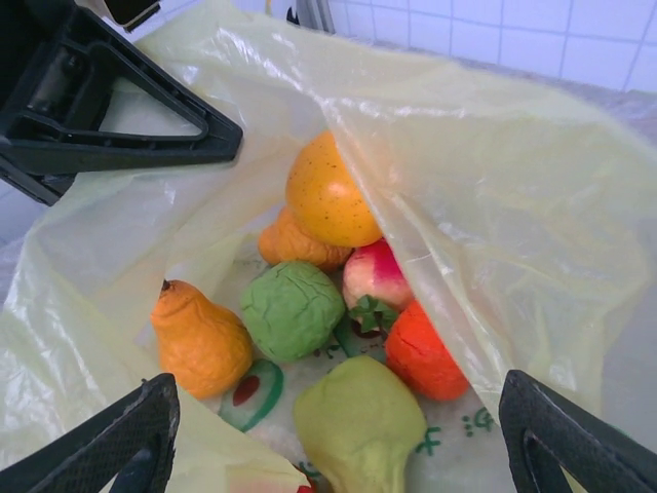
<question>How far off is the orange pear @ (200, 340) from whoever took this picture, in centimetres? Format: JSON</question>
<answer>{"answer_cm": 26.4}</answer>
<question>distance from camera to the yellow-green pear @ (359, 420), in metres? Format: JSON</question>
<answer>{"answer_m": 0.204}</answer>
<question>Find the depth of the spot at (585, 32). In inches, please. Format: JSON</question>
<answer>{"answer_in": 16.3}</answer>
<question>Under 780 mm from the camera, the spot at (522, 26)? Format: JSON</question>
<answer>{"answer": true}</answer>
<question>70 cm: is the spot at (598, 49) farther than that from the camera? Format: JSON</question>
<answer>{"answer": false}</answer>
